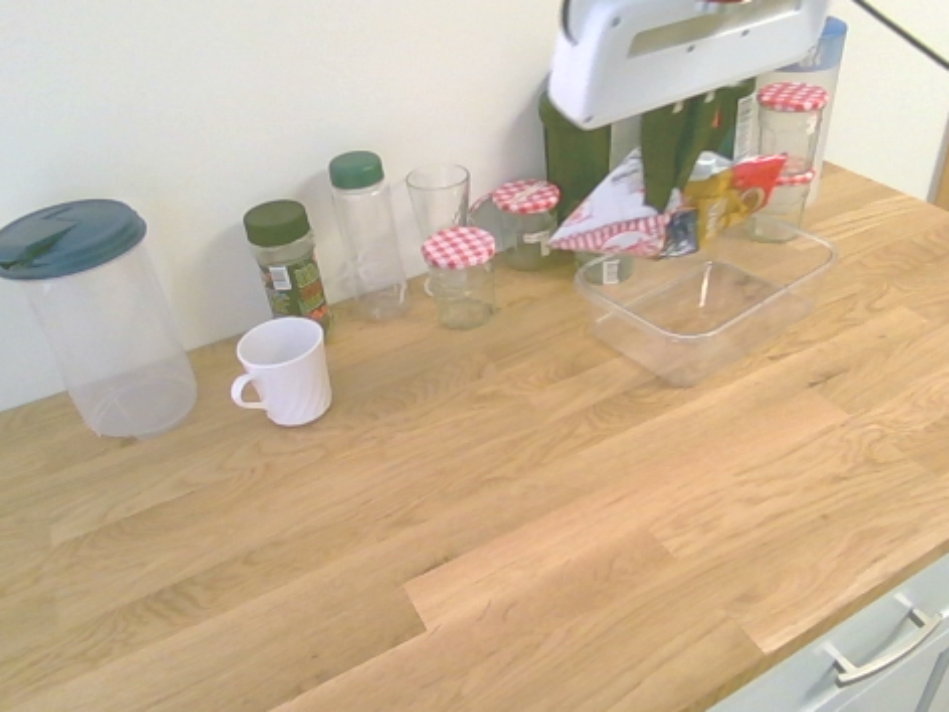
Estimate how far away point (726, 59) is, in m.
0.501
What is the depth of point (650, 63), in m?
0.468
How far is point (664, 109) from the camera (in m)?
0.518
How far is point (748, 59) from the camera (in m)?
0.513
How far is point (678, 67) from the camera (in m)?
0.483
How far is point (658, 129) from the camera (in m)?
0.539
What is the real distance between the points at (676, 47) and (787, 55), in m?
0.107
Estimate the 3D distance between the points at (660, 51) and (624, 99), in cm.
3.3
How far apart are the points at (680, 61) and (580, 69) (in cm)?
6.9
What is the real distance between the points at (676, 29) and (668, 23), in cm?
0.9
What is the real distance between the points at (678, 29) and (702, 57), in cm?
3.1
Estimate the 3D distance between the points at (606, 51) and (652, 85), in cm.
5.0
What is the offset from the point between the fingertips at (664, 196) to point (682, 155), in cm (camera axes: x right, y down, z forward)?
0.6, -2.0, -3.7
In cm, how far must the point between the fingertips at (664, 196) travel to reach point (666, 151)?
5.1
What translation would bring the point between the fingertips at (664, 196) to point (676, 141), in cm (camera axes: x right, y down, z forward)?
-0.1, -2.6, -5.1
